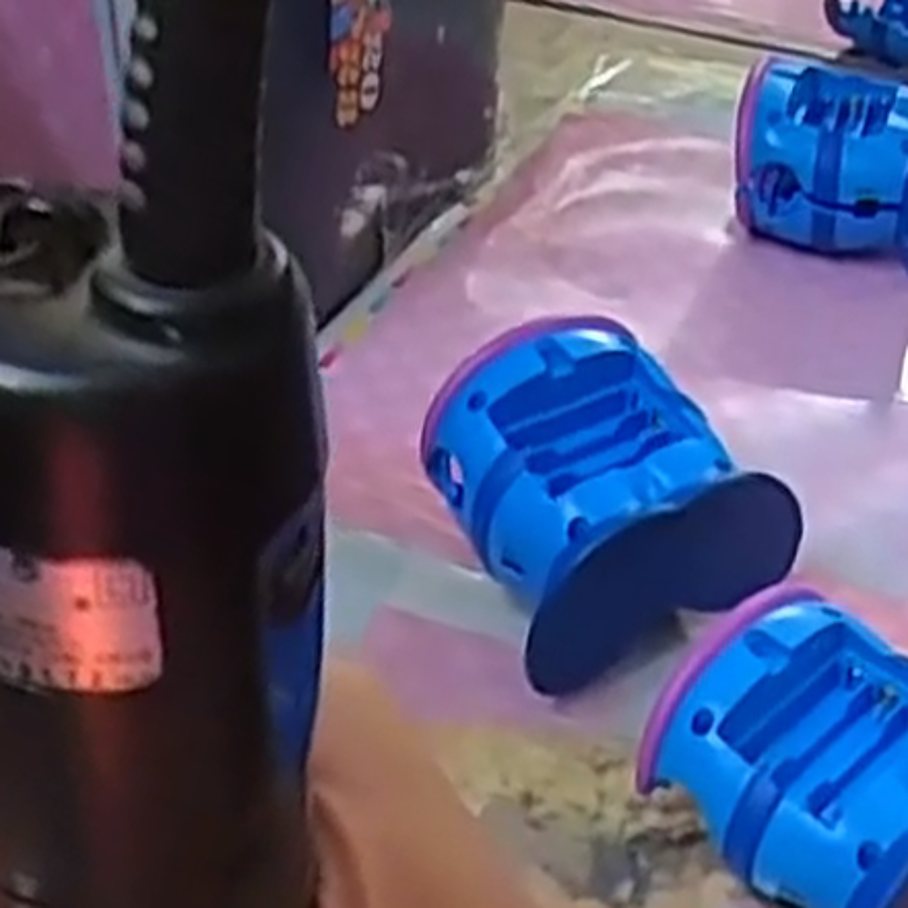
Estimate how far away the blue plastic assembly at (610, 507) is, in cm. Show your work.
Edge pixels: (513, 327), (671, 621)
Actual size ≈ 10.2 cm
Size in the image = sqrt((671 - 513)^2 + (621 - 327)^2) = 334 px
Focal length ≈ 1590 px
Depth = focal length * actual size / size in the image = 1590 * 10.2 / 334 = 48.6 cm
